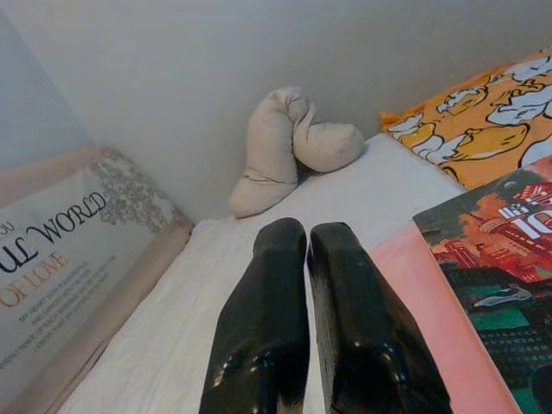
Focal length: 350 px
How far are point (353, 127) and point (429, 150) from each other? Report lengths in centimetres.
29.1
How far are point (448, 95) and point (478, 323) from each other? Report lengths in centimetres.
103.3
How far are point (17, 358) and point (522, 137) from each other? Report lengths in centimetres.
99.4
Which is closest to the camera between point (17, 358) and point (486, 78)?
point (17, 358)
